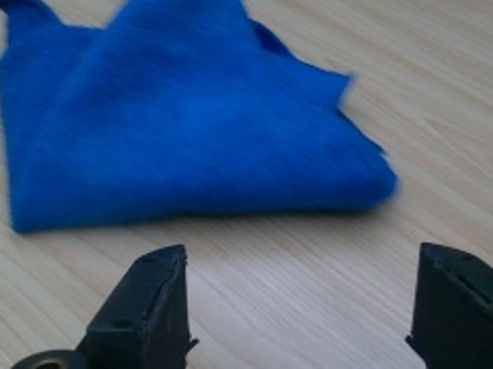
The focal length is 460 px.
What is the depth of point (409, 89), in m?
0.272
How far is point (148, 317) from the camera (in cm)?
7.4
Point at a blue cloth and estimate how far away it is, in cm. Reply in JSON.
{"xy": [171, 119], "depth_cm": 20.3}
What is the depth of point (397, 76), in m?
0.278
